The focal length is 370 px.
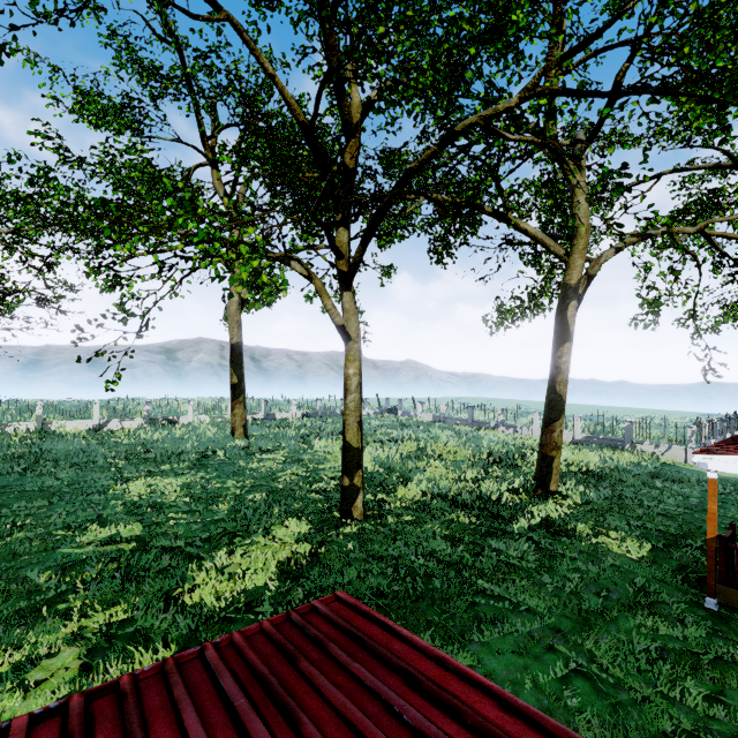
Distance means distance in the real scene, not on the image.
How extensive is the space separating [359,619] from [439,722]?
0.81m

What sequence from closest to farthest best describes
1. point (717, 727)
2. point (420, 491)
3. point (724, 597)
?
point (717, 727)
point (724, 597)
point (420, 491)

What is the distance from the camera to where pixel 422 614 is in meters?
7.18

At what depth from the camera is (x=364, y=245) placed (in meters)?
12.0

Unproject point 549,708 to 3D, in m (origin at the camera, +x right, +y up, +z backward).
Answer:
(2.56, -4.82, -5.23)

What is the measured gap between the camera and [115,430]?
1103 inches

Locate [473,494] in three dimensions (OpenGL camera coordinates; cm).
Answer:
(397, -475, -1402)

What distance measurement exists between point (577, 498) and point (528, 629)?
9045 mm

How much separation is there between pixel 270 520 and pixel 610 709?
8863 mm

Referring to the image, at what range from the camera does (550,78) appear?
49.7 ft

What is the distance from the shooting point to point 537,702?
210 inches

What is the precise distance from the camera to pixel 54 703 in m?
1.56

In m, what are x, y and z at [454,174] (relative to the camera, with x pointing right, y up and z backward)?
(3.41, 7.72, -14.66)

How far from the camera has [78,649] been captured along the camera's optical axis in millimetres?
6078

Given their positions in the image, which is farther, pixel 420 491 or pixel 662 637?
pixel 420 491

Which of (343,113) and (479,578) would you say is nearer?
(479,578)

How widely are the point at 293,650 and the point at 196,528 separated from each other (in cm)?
1079

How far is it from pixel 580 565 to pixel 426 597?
4.35 m

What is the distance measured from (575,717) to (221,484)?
13459 millimetres

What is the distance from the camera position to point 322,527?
11.3m

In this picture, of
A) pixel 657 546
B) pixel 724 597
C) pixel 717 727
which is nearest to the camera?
pixel 717 727

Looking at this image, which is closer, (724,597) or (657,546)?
(724,597)

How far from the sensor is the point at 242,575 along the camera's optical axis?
8.19 m
